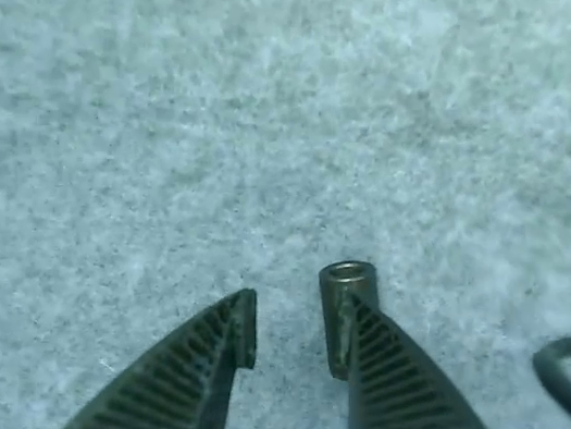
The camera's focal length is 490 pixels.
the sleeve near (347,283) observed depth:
0.145 metres
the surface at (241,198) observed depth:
0.158 metres
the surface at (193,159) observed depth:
0.158 metres
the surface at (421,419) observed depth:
0.088 metres
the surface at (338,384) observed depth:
0.169 metres
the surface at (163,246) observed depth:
0.169 metres
